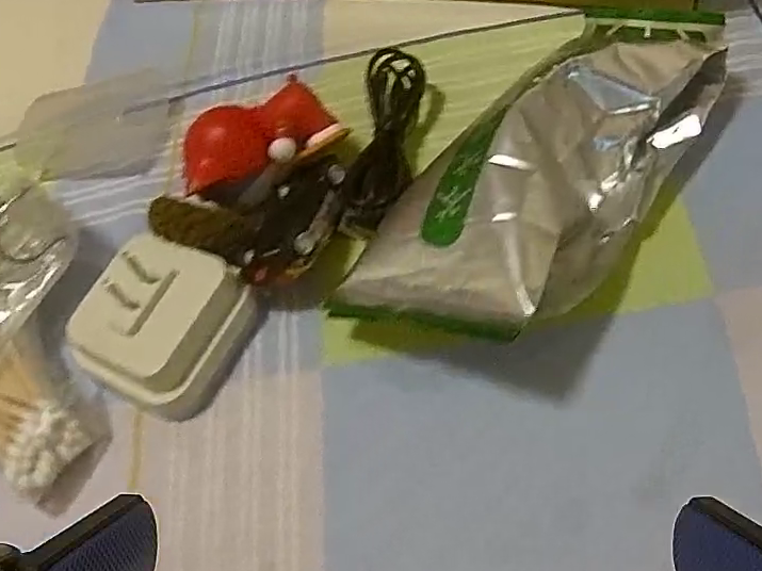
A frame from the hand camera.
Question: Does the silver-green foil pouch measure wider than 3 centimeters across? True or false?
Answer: true

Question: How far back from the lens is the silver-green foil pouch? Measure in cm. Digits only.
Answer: 26.3

